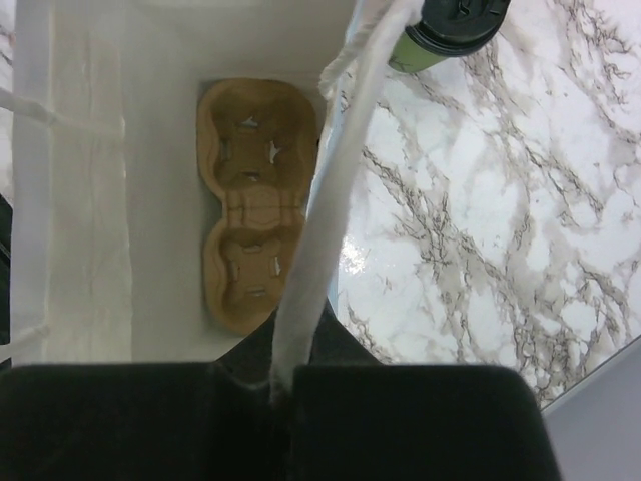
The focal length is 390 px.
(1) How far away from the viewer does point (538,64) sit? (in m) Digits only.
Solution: 0.424
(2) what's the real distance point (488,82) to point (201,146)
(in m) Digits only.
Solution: 0.312
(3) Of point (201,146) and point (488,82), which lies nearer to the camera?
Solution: point (201,146)
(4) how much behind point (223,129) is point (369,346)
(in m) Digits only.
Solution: 0.116
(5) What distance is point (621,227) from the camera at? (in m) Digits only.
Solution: 0.467
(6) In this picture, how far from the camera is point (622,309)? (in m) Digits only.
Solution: 0.482
